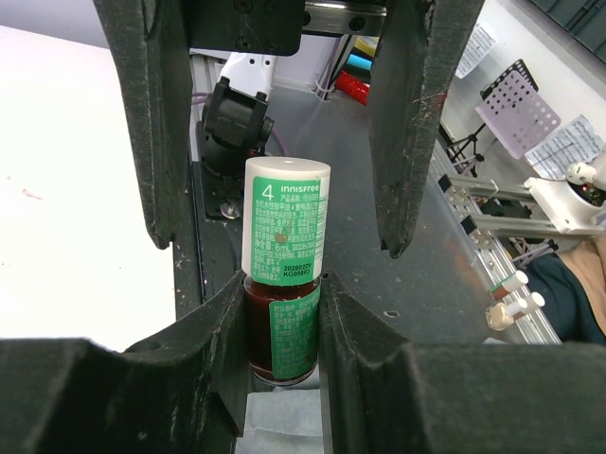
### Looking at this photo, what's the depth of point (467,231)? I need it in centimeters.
Roughly 73.0 cm from the viewpoint.

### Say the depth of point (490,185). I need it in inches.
That's 33.2 in.

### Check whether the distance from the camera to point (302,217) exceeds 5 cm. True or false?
true

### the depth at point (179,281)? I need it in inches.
Estimated at 17.4 in.

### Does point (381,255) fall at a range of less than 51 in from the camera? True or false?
true

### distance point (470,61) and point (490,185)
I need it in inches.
82.4 in or so.

